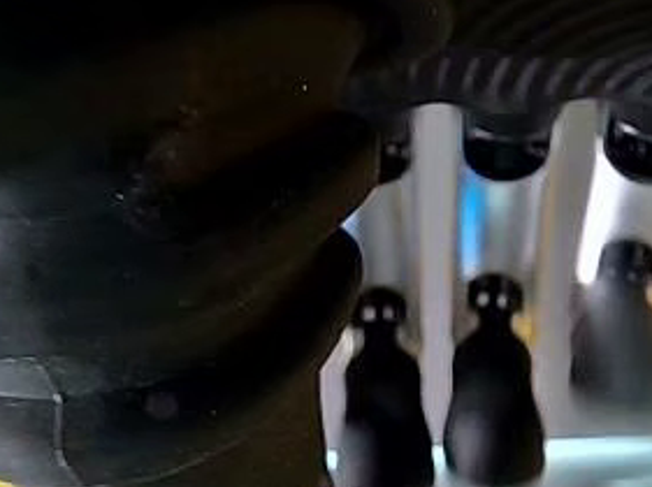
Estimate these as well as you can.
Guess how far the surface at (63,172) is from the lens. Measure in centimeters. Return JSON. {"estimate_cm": 5.9}
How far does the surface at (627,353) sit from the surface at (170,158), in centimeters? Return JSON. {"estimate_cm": 10.4}
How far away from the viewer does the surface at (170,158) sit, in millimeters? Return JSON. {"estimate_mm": 65}
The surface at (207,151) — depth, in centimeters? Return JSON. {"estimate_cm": 6.8}
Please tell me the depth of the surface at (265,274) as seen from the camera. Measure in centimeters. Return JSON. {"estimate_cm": 7.6}
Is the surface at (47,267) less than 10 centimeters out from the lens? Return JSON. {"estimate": true}
